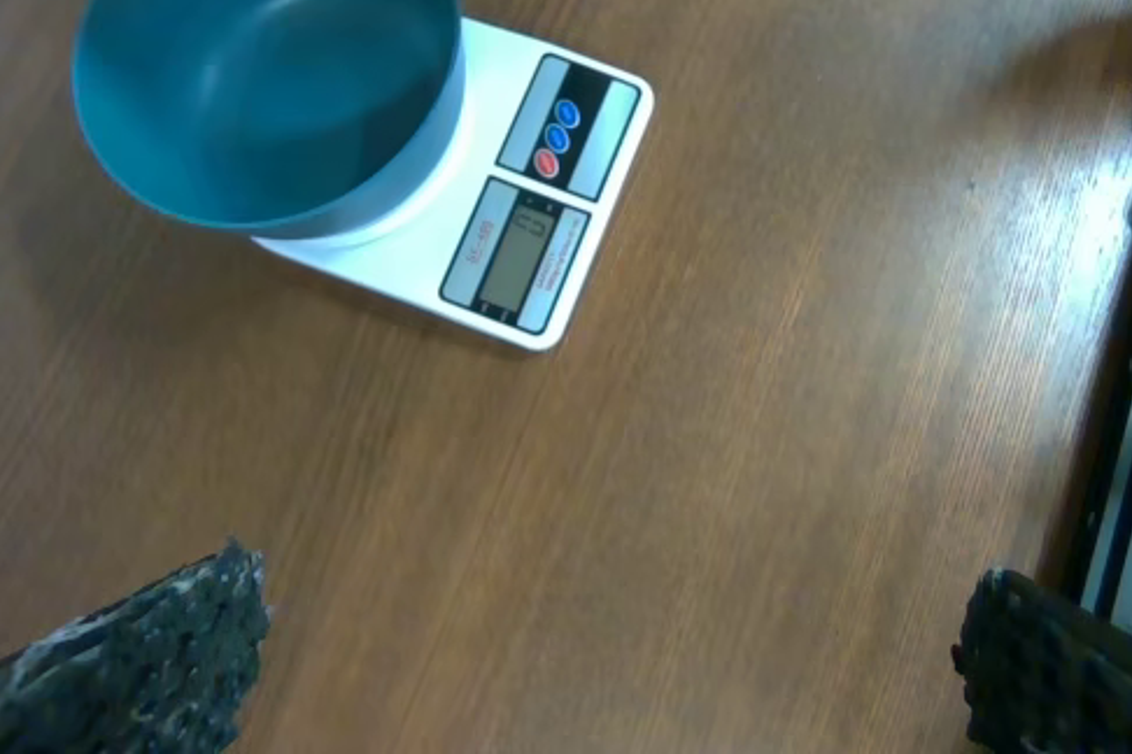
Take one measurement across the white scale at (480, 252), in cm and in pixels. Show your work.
Physical size ≈ 15.3 cm
Edge pixels: (405, 302), (510, 33)
Size in pixels = √((510 - 405)² + (302 - 33)²) = 289 px
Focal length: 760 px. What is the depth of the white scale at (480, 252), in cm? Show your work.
Distance = focal length · physical size / size in pixels = 760 · 15.3 / 289 = 40.2 cm
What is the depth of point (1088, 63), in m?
0.397
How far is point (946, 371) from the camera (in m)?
0.368
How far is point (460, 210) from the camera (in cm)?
37.8
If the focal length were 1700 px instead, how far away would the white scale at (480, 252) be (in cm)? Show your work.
Distance = focal length · physical size / size in pixels = 1700 · 15.3 / 289 = 90.0 cm
